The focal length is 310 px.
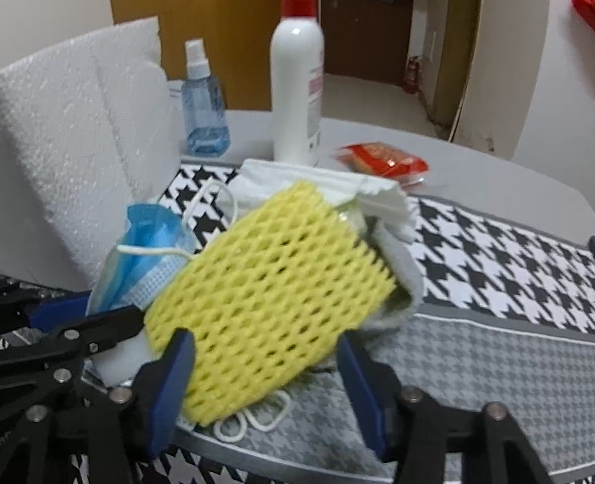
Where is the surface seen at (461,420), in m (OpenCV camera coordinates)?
(0.048, 0.049, 0.067)

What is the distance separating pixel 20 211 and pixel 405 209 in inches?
9.91

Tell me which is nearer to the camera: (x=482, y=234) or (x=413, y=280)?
(x=413, y=280)

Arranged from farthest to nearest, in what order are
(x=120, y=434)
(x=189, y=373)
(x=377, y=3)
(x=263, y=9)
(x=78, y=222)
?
1. (x=377, y=3)
2. (x=263, y=9)
3. (x=78, y=222)
4. (x=189, y=373)
5. (x=120, y=434)

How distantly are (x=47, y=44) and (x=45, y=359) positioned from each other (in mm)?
1381

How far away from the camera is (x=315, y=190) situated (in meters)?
0.152

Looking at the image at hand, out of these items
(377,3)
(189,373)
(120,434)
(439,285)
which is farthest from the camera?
(377,3)

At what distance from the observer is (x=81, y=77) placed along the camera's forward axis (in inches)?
4.89

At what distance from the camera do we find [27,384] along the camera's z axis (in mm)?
59

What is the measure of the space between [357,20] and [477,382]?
3.714 m

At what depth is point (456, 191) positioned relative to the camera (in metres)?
0.286

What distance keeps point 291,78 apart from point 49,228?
7.75 inches

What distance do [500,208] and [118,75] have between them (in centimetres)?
36.2

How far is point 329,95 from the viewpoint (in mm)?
2693

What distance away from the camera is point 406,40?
108.66 inches

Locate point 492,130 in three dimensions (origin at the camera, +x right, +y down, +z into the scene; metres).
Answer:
(0.955, -0.540, 1.196)

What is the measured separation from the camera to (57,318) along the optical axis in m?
0.107

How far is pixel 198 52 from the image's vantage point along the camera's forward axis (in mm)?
243

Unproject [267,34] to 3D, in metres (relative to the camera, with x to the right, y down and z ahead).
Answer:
(-0.146, -1.269, 1.558)

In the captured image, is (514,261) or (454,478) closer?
(454,478)

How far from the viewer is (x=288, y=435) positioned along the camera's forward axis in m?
0.129

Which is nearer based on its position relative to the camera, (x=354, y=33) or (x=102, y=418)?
(x=102, y=418)

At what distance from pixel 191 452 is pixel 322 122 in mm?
377
